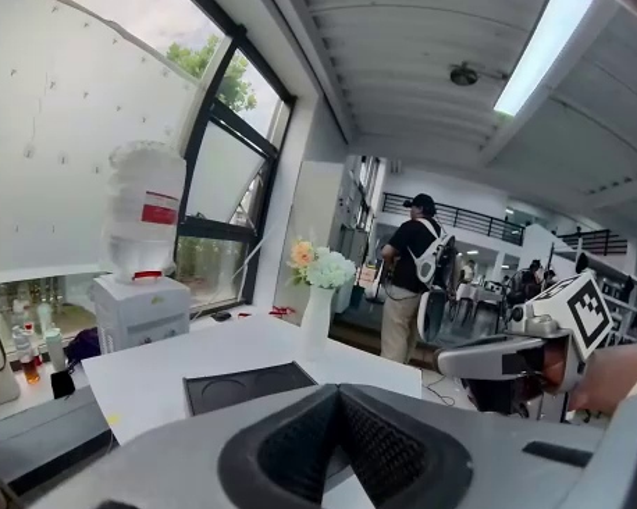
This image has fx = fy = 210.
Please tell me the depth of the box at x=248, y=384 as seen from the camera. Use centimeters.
34.8 centimeters.

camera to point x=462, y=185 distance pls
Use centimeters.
507.6 centimeters.

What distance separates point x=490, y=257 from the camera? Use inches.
183.5 inches.

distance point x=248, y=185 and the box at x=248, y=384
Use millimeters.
1923 millimeters.

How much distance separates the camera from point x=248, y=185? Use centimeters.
195.7 centimeters.

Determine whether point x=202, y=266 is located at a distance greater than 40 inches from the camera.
Yep.

